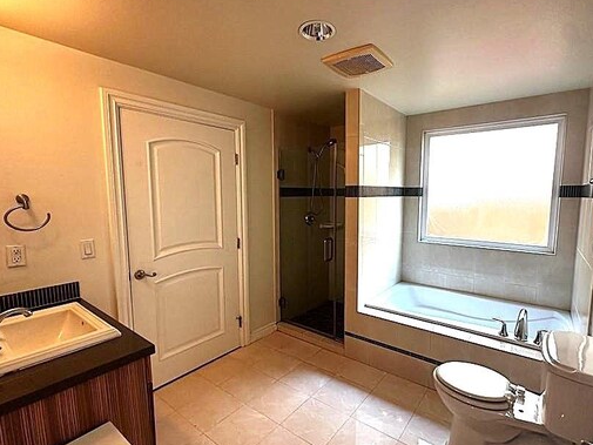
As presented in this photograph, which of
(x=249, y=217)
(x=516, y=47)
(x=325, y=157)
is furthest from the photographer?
(x=325, y=157)

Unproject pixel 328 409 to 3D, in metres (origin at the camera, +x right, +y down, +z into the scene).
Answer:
(0.21, 1.22, 2.00)

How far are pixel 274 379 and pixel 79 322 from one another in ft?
4.43

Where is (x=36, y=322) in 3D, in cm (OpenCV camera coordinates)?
(-125, 48, 158)

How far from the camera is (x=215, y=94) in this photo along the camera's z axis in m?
2.45

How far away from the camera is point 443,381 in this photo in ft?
5.17

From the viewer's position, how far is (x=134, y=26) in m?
1.52

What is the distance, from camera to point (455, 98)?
246 centimetres

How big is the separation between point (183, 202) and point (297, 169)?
4.46 ft

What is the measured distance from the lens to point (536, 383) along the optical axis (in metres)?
1.80

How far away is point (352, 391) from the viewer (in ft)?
7.10

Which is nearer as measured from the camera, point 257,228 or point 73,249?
point 73,249

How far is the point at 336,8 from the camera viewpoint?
130 cm

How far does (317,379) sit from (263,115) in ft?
7.44

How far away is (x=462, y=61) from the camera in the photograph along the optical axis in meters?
1.76

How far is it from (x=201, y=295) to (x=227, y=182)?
0.93m

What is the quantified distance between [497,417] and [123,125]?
2605mm

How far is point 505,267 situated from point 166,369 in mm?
2877

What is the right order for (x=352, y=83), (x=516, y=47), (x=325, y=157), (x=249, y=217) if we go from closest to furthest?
(x=516, y=47) → (x=352, y=83) → (x=249, y=217) → (x=325, y=157)

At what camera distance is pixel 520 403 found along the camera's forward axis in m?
1.46

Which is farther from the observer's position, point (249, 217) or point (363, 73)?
point (249, 217)

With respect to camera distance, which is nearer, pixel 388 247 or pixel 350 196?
pixel 350 196

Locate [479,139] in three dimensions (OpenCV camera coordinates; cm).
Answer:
(166, -75, 269)
